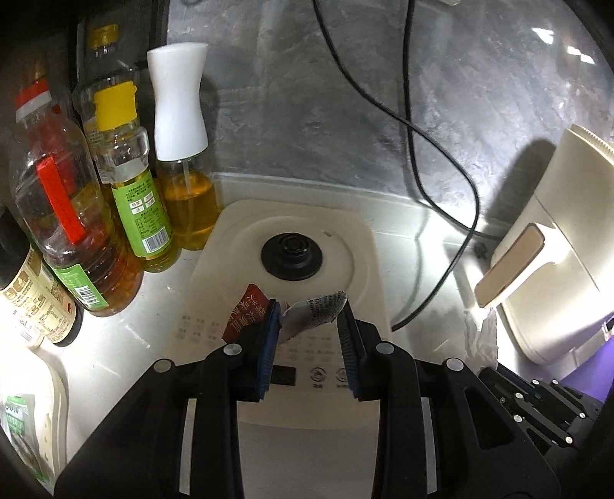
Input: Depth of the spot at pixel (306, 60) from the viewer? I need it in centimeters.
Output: 17.2 cm
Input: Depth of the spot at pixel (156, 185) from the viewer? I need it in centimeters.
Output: 18.2 cm
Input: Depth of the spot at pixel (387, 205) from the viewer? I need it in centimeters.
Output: 27.4 cm
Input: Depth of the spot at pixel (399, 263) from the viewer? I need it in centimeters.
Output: 26.4 cm
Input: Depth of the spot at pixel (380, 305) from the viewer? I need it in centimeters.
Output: 19.1 cm
